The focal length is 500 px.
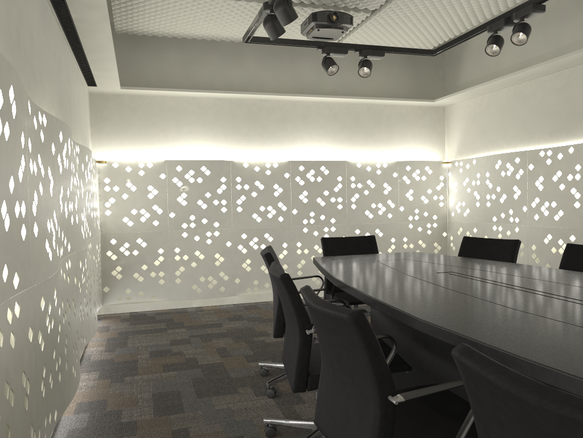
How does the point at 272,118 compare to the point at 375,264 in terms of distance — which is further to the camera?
the point at 272,118

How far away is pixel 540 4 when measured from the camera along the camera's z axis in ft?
9.03

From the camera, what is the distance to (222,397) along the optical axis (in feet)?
8.67

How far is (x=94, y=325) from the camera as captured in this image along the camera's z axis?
140 inches

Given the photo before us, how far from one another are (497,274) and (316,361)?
98cm

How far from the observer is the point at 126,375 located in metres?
3.00

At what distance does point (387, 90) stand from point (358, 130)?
55 centimetres

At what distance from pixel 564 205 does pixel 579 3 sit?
1560 mm

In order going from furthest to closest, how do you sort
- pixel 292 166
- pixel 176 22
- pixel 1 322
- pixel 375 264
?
pixel 292 166, pixel 176 22, pixel 375 264, pixel 1 322

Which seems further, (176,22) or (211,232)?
(211,232)

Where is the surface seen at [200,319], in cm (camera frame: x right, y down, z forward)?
(-79, 87, 439)

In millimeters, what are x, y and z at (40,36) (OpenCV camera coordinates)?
(-1131, -821, 2272)

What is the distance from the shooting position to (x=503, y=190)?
15.3 feet

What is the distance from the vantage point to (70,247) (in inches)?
105

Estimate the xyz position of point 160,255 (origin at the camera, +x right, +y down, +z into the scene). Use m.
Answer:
(-1.21, 0.34, 4.66)

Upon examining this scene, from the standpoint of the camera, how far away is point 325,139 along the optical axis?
5.24 meters

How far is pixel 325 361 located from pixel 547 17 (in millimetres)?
3968

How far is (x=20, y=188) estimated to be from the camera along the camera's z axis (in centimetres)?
153

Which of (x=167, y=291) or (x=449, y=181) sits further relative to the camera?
(x=449, y=181)

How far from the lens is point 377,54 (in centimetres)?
356

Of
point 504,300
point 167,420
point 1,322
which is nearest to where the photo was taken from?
point 1,322

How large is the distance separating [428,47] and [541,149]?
1.55 metres

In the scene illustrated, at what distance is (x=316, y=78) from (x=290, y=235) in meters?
1.63
